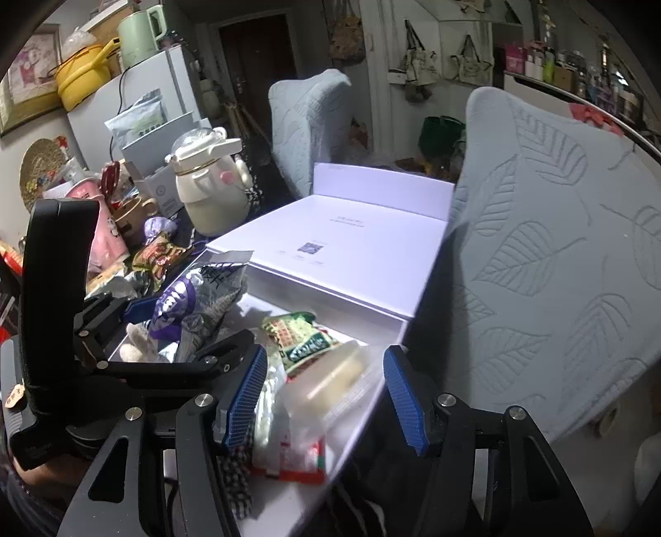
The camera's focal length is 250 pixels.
<question>Where along the depth axis is point (269, 413), counting from the camera? No need to be exact.</question>
<answer>18 centimeters</answer>
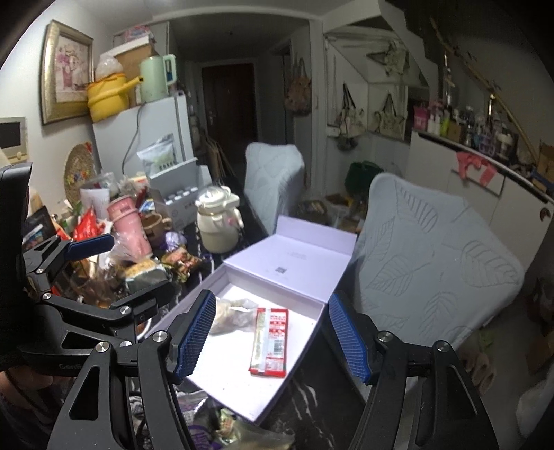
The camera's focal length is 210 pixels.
<question>Where along the depth axis is point (176, 352), counting from the camera? No need to be exact.</question>
<answer>7 centimeters</answer>
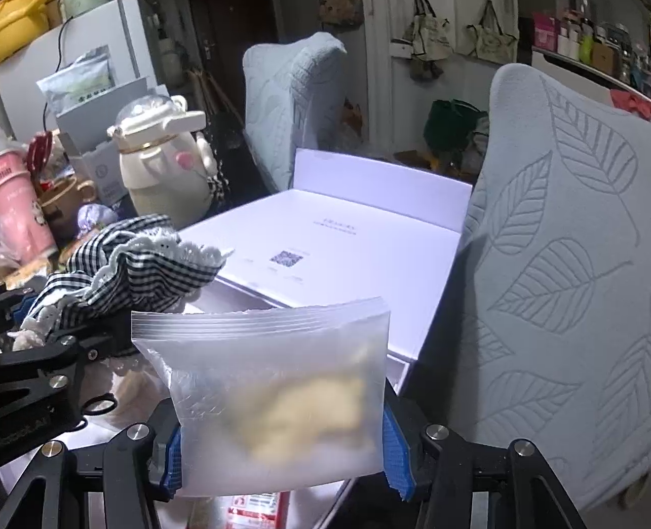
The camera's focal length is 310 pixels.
<question>Where along the depth axis is point (217, 299), counting from the camera? No need to be exact.</question>
<answer>22 centimeters</answer>
